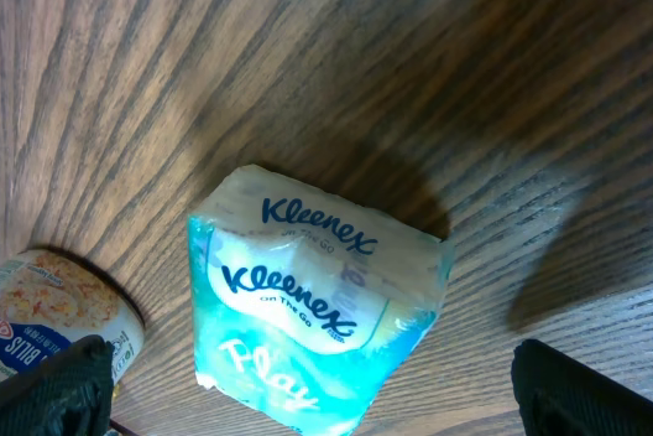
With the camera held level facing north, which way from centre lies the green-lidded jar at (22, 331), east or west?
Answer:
west
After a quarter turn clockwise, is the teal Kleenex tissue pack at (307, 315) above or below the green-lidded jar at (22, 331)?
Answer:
below
